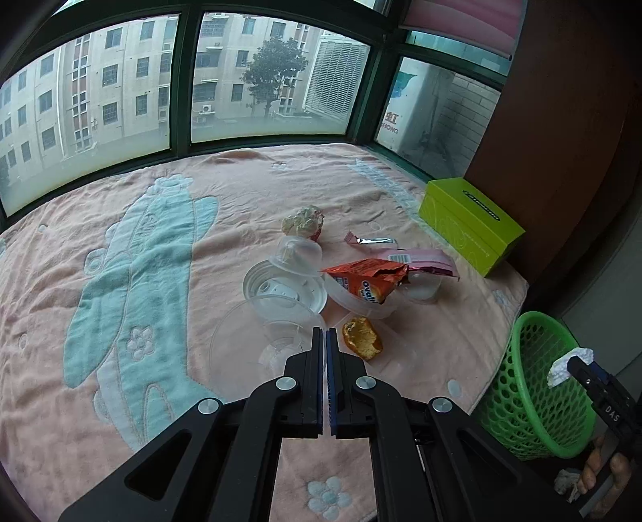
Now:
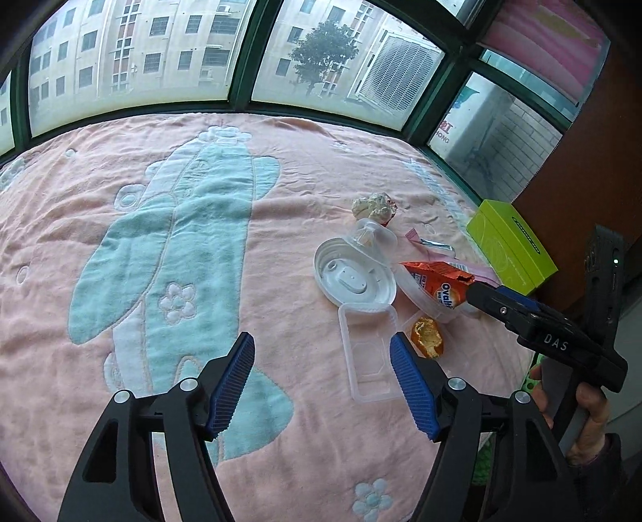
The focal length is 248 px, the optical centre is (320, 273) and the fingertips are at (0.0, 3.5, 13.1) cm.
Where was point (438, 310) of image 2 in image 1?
[367, 308]
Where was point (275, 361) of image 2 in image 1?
[219, 378]
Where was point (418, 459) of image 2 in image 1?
[369, 457]
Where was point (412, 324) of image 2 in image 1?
[341, 326]
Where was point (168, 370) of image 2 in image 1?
[138, 397]
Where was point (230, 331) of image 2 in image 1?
[181, 359]
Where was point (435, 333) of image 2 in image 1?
[369, 331]
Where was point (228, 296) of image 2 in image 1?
[177, 331]
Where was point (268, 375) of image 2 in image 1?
[214, 391]
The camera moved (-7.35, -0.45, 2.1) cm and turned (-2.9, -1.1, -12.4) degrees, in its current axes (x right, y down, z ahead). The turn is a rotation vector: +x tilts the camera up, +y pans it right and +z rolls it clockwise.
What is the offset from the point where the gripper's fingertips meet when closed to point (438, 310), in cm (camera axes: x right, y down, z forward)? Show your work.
In image 1: (367, 308)
Lens distortion: too large to triangulate
Estimated depth ≈ 22.6 cm
Right of the camera ≈ 11.8 cm
Down from the camera ≈ 3.7 cm
Offset = (right, down, depth) − fingertips = (11.8, 3.7, 22.6) − (0.0, 3.5, 13.1) = (11.8, 0.2, 9.5) cm
Between the fingers? no
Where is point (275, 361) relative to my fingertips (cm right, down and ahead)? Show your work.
In image 1: (219, 378)
Lens distortion: too large to triangulate
Estimated depth ≈ 18.9 cm
Right of the camera ≈ -3.6 cm
Down from the camera ≈ 7.1 cm
Offset = (right, down, depth) − fingertips = (-3.6, 7.1, 18.9) − (0.0, 3.5, 13.1) = (-3.6, 3.6, 5.8) cm
Between the fingers? no
